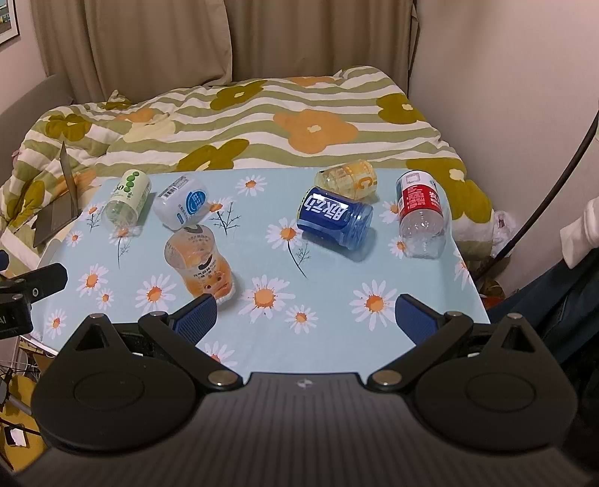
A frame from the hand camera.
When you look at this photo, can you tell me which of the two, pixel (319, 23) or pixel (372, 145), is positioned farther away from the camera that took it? My answer is pixel (319, 23).
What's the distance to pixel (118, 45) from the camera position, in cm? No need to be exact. Pixel (118, 45) sits about 109 cm away.
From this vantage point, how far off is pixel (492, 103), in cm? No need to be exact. Pixel (492, 103) sits about 64 cm away.
